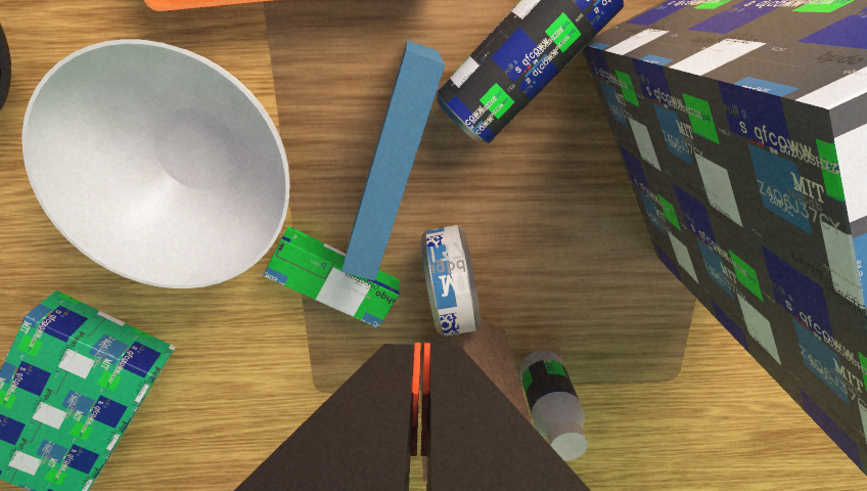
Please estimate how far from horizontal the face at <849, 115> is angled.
approx. 0°
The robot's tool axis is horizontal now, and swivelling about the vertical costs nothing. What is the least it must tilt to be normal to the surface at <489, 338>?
approx. 0°
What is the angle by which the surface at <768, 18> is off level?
approx. 90°
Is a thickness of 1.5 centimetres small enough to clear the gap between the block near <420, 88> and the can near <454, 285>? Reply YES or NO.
YES
